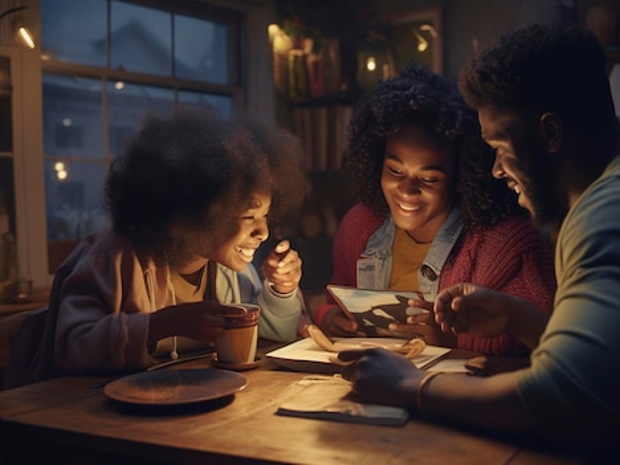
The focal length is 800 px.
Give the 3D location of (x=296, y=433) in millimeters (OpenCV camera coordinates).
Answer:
(-21, 306, 1213)

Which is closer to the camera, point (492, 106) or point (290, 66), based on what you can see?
point (492, 106)

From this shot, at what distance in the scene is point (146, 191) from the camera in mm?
1821

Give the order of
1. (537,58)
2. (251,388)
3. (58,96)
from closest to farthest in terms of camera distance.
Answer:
1. (537,58)
2. (251,388)
3. (58,96)

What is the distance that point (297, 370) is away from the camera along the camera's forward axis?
1.67 metres

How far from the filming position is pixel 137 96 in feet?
14.4

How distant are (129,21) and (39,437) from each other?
339 centimetres

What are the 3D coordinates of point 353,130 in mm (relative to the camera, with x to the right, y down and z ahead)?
(132, -312, 2426)

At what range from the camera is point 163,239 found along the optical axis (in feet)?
6.04

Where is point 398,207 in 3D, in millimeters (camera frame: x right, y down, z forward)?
(242, -69, 2174)

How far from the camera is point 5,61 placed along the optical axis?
3.73 meters

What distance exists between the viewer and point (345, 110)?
185 inches

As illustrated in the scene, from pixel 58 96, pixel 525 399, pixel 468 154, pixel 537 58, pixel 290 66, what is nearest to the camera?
pixel 525 399

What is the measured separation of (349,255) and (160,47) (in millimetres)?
2474

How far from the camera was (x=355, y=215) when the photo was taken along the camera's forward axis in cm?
258

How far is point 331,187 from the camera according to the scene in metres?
4.96

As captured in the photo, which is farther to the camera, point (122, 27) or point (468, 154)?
point (122, 27)

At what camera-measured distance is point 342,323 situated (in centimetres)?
207

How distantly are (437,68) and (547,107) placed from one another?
10.8 ft

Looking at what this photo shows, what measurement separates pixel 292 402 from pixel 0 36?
2.98 m

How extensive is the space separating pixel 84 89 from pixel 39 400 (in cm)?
296

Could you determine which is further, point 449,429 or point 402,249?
point 402,249

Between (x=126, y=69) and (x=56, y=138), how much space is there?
0.56 meters
